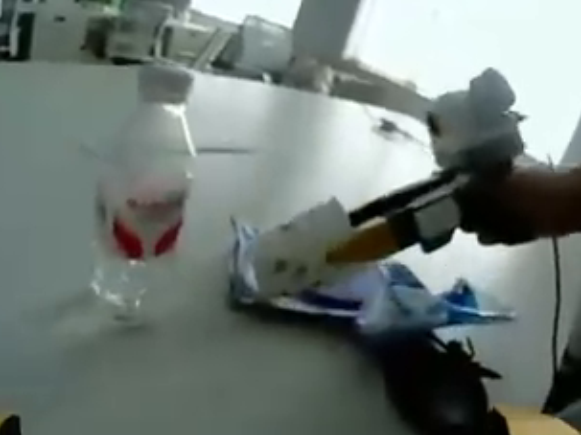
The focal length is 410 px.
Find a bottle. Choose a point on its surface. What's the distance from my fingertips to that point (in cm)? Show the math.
Where the fingertips would meet: at (234, 404), depth ≈ 12.4 cm
Bottle: at (148, 161), depth ≈ 21.9 cm
Ahead = object depth - fingertip depth = 21.9 - 12.4 = 9.5 cm
Right of the fingertips ≈ -4.9 cm
Down from the fingertips ≈ -9.8 cm
Total distance = √(ahead² + right² + down²) = √(9.5² + (-4.9)² + (-9.8)²) = 14.5 cm
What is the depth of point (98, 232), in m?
0.247
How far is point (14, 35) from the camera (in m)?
2.318
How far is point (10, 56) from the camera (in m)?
2.388
